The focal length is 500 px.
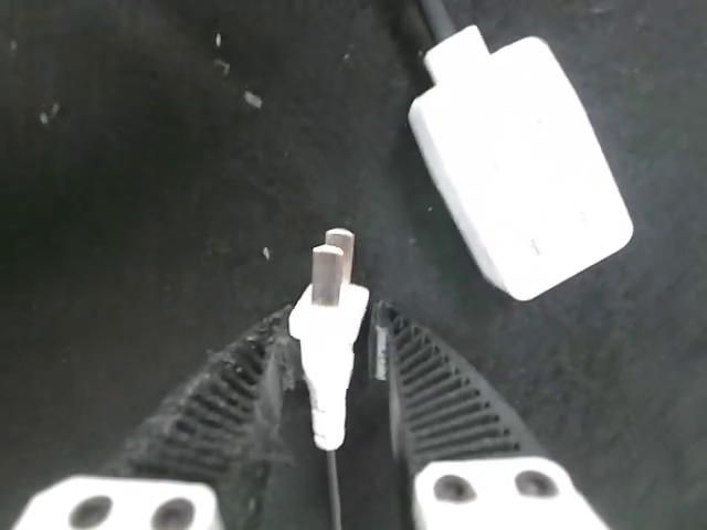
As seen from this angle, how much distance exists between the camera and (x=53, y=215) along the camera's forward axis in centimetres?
11.4

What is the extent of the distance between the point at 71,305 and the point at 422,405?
0.275 ft

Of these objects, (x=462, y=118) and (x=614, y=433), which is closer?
(x=462, y=118)

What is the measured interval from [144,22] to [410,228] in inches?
2.90

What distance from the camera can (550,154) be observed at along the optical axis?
100 millimetres

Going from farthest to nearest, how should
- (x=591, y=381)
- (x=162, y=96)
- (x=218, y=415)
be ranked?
(x=591, y=381) → (x=162, y=96) → (x=218, y=415)

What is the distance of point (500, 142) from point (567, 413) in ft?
0.25

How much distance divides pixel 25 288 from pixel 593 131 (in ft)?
0.45

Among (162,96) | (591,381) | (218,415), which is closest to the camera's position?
(218,415)

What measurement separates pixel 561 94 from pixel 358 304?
0.06 m

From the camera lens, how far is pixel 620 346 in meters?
0.13

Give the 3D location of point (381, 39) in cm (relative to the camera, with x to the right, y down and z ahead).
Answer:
(0.7, -4.8, 11.0)

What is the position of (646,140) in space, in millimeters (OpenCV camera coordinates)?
(71, -28, 119)

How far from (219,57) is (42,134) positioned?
4.2 cm

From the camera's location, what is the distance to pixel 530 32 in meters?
0.11

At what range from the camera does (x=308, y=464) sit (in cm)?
12.9

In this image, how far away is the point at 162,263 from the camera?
0.12m

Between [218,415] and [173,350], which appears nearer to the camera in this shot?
[218,415]

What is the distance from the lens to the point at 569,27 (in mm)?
112

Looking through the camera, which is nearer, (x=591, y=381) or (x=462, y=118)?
(x=462, y=118)

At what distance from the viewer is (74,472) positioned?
0.409 feet

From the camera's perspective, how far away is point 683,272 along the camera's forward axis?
128 mm

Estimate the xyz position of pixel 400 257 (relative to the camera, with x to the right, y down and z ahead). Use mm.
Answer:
(13, 0, 122)
